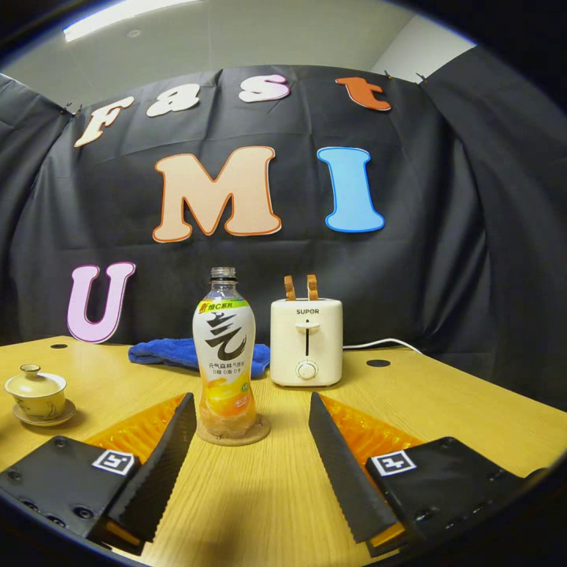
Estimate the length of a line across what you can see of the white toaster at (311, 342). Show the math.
Actual size ≈ 12.4 cm
Endpoints: (270, 342), (342, 342)
Size in pixels = 342 − 270 = 72 px
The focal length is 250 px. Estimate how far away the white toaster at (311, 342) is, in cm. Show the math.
Distance = focal length × actual size ÷ size in pixels = 250 × 12.4 ÷ 72 = 43.1 cm
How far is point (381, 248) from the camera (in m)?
0.718
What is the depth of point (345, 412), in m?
0.120
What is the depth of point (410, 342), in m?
0.709
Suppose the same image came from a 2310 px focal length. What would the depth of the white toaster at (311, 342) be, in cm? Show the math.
Distance = focal length × actual size ÷ size in pixels = 2310 × 12.4 ÷ 72 = 397.8 cm
